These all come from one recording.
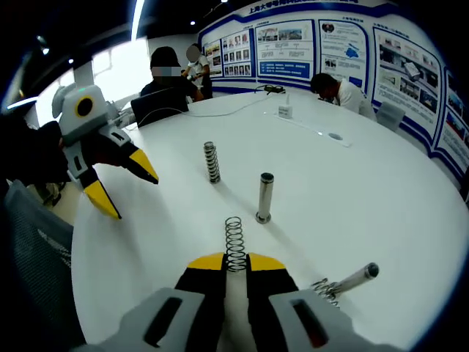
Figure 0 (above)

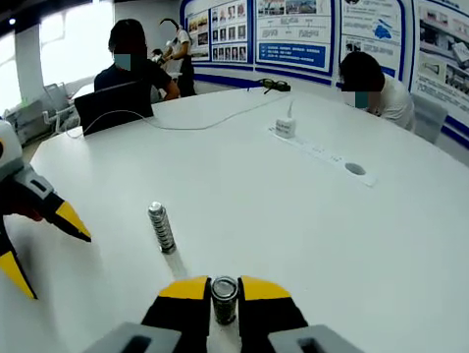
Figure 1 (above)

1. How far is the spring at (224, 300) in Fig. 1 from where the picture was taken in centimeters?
10 centimetres.
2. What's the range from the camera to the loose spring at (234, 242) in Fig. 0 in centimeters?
14 centimetres.
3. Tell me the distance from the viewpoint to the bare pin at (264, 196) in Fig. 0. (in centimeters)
14 centimetres.
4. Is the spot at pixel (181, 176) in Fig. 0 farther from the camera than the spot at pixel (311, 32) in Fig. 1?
No.
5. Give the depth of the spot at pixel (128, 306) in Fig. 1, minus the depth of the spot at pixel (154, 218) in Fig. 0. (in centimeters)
-3 centimetres.
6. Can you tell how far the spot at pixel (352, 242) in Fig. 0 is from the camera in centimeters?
12 centimetres.
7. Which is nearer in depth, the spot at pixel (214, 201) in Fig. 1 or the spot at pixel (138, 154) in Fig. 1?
The spot at pixel (214, 201) in Fig. 1.
